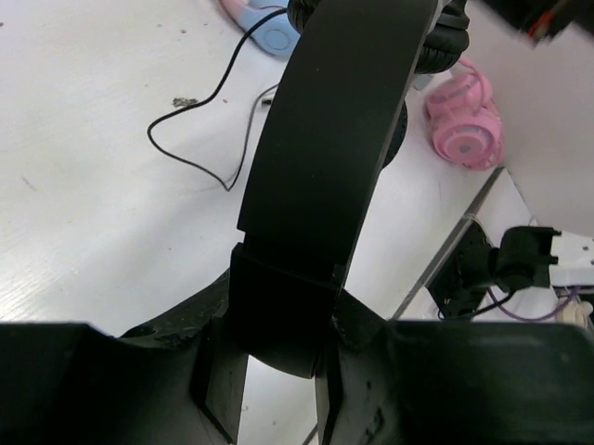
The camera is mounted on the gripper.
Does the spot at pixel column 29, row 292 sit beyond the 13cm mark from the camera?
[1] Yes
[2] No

1

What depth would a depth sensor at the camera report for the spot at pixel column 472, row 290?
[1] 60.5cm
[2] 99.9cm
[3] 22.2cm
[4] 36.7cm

1

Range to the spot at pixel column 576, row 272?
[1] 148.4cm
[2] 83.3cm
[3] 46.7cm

3

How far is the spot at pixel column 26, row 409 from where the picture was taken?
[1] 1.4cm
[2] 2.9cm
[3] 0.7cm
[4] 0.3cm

2

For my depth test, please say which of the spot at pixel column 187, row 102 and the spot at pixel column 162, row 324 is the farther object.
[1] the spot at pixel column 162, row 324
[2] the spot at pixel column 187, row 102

2

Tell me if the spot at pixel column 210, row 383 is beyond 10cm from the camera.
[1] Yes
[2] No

2

